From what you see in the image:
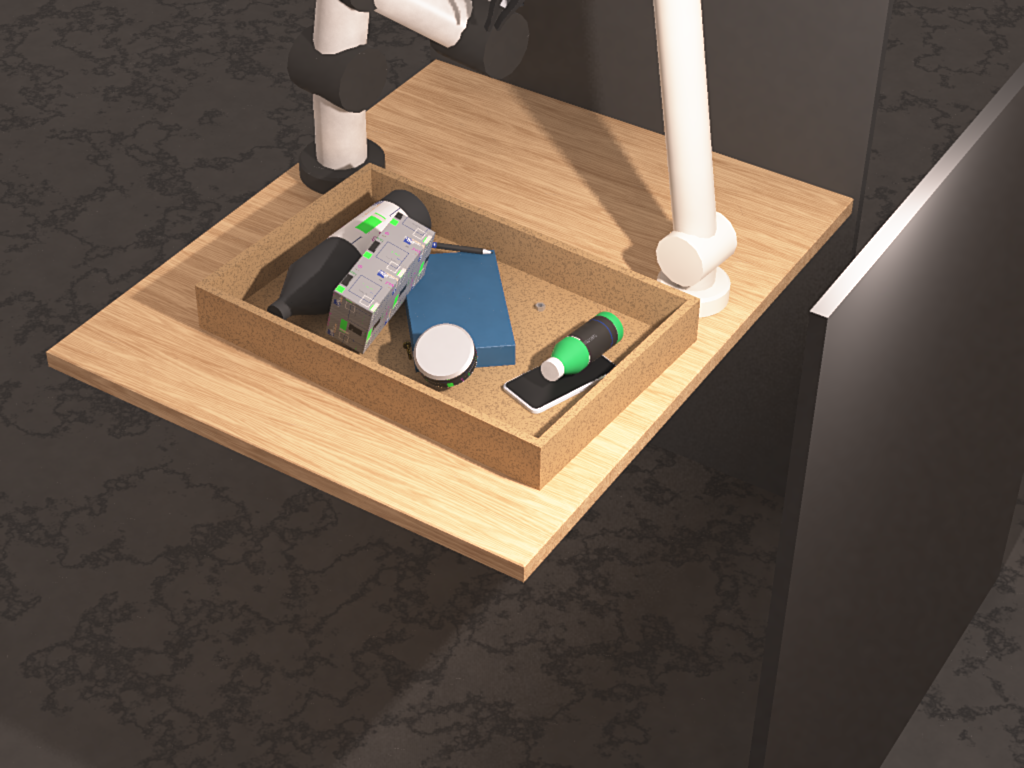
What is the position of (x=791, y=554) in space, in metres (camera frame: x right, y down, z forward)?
(0.311, 0.190, 2.182)

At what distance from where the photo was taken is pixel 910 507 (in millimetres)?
2609

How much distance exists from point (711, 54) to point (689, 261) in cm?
46.9

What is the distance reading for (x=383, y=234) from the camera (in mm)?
2777

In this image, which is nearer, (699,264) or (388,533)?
(699,264)

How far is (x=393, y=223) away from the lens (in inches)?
109.92

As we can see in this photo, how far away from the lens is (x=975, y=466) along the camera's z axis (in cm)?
289.2

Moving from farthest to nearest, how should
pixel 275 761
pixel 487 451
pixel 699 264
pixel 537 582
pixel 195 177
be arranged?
pixel 195 177, pixel 537 582, pixel 275 761, pixel 699 264, pixel 487 451

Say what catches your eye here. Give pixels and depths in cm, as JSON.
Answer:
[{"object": "bottle", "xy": [583, 346], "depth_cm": 271.9}, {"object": "pen", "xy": [460, 248], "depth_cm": 291.7}]

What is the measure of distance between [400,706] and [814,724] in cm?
83.3

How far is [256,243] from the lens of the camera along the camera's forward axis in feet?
9.440

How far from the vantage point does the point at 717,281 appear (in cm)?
288.6

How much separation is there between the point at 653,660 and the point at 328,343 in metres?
0.901

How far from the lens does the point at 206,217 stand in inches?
166.92

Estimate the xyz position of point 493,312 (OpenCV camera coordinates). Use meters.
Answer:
(-0.027, -0.103, 2.813)

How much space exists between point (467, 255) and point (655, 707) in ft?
2.671

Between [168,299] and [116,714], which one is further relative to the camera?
[116,714]

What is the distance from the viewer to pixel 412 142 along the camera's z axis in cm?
323.7
